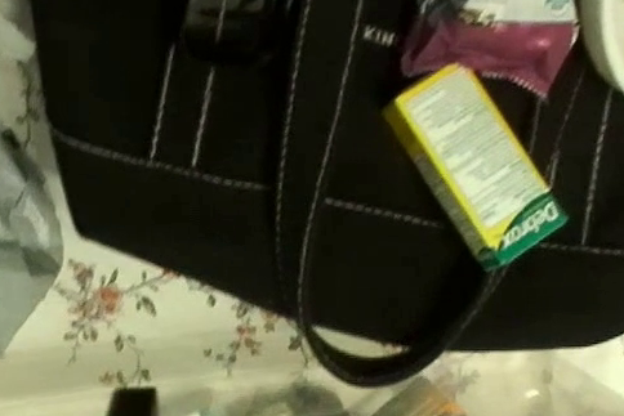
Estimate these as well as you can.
Do you think the yellow-green box seen at (472, 170) is narrow enough for the gripper fingers if they open to 4 centimeters?
[A] Yes
[B] No
B
Holding the camera still, in which sideways direction must the yellow-green box seen at (472, 170) be moved to be centred in the image?
[A] left
[B] right
A
